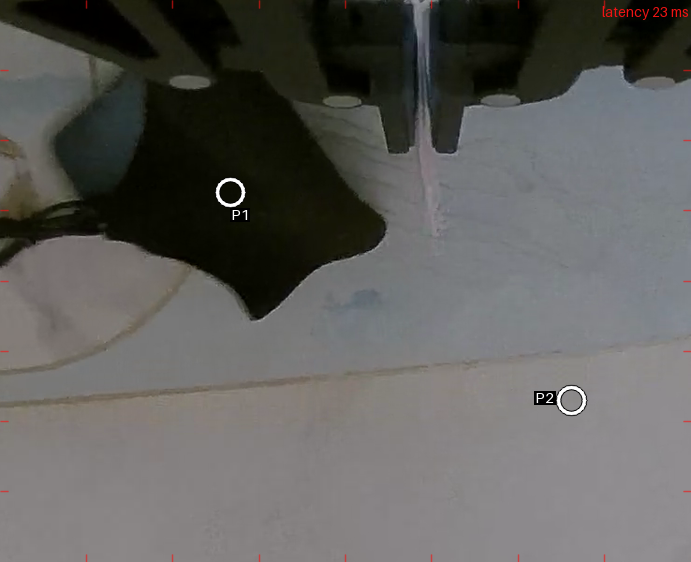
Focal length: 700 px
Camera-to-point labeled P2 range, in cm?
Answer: 35.3cm.
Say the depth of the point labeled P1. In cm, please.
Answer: 26.0cm.
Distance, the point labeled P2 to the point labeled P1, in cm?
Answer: 21.1cm.
